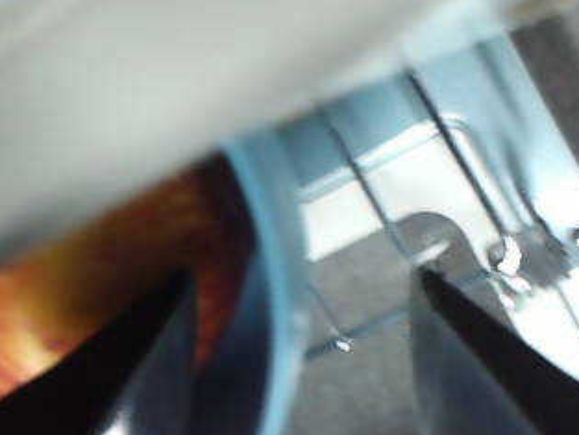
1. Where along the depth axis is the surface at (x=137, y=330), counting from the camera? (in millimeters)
roughly 107 mm
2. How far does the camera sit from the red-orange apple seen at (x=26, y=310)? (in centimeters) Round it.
roughly 13 cm
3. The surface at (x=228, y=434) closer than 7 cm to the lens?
no
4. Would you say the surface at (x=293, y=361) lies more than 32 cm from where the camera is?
no
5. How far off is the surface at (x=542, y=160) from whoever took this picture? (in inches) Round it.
roughly 8 in
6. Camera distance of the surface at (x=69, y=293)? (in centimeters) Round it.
roughly 13 cm
